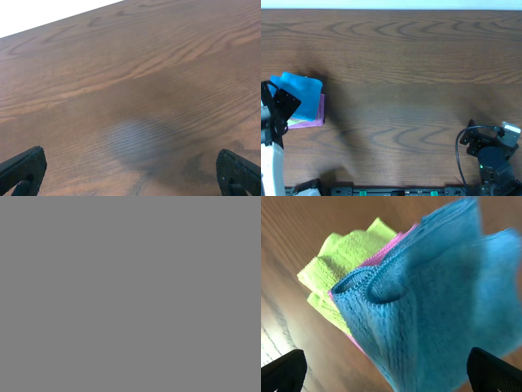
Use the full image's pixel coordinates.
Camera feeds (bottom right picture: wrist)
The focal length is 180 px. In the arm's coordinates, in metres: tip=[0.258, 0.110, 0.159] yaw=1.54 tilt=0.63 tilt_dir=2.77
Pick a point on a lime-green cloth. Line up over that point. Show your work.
Lime-green cloth: at (338, 255)
Where the gripper would land: (355, 331)
Offset right in the picture ≈ -0.027 m
Offset up in the picture ≈ 0.090 m
Picture right, in the arm's axes = (cos(yaw), sin(yaw)) = (cos(1.54), sin(1.54)) = (0.031, 1.000)
Picture up, in the arm's axes = (-sin(yaw), cos(yaw)) = (-1.000, 0.031)
Move = offset right * picture right + offset up * picture up = -0.027 * (0.031, 1.000) + 0.090 * (-1.000, 0.031) = (-0.091, -0.024) m
Target = tip + move = (0.258, 0.110) + (-0.091, -0.024) = (0.167, 0.086) m
Distance to move = sqrt((-0.091)^2 + (-0.024)^2) = 0.094 m
Lined up already (within 0.02 m)? 0.094 >= 0.02, so no
